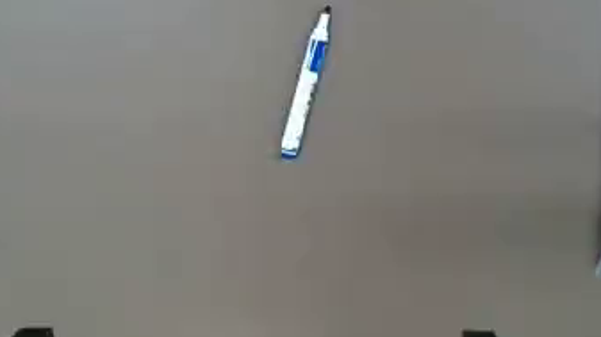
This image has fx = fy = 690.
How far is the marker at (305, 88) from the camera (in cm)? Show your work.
Actual size ≈ 13.7 cm
Endpoints: (286, 160), (327, 8)
Size in pixels = √((327 - 286)² + (160 - 8)²) = 157 px
Depth = focal length × actual size / size in pixels = 690 × 13.7 / 157 = 60.2 cm
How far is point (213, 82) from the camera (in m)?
0.61
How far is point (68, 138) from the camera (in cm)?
62.5
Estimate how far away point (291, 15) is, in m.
0.61
